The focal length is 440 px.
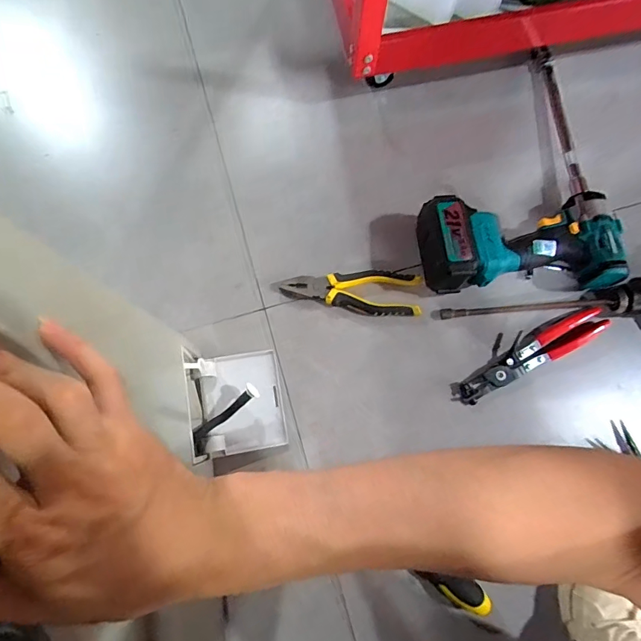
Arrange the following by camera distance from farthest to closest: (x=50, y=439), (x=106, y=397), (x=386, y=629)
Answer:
1. (x=386, y=629)
2. (x=106, y=397)
3. (x=50, y=439)

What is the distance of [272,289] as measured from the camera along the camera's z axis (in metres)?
0.585

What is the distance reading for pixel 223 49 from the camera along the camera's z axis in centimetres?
64.4

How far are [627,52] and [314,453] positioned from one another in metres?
0.723

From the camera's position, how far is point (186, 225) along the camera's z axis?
61.8cm

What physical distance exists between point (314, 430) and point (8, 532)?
39.7cm

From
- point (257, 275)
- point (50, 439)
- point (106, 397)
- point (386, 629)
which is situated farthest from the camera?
point (257, 275)

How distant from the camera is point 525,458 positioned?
23.2cm

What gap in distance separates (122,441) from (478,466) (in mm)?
183

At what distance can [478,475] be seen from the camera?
0.747ft

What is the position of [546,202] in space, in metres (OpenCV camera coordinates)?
(0.300, -0.158, 0.582)

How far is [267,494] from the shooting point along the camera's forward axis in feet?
0.743

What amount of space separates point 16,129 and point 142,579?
66.0 centimetres

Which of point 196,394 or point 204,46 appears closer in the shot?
point 196,394

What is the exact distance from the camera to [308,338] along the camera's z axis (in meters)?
0.567

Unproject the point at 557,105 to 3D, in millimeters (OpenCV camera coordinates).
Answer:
(315, -285, 581)

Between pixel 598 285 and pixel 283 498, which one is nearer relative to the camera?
pixel 283 498

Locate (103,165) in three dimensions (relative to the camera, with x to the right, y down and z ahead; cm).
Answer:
(-30.9, -22.1, 62.3)

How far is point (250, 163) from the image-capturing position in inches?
24.27

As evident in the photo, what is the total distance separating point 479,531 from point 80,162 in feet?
2.189

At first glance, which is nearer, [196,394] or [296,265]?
[196,394]

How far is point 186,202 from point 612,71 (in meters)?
0.658

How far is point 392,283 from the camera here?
1.862 feet
